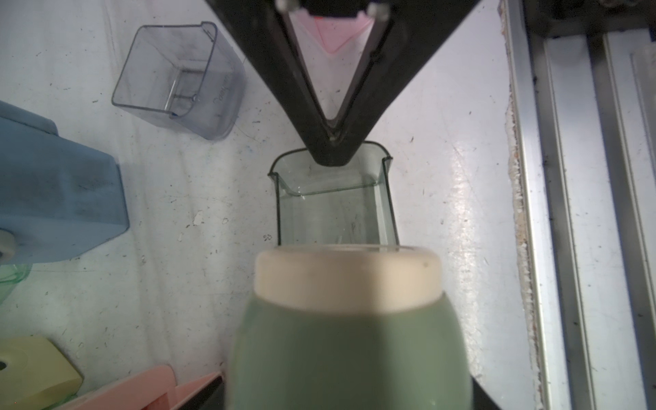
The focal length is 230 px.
To center on the aluminium rail seen at 568,213, the arm must translate right.
In the gripper's camera frame, the direction toward the aluminium rail seen at 568,213 is up.
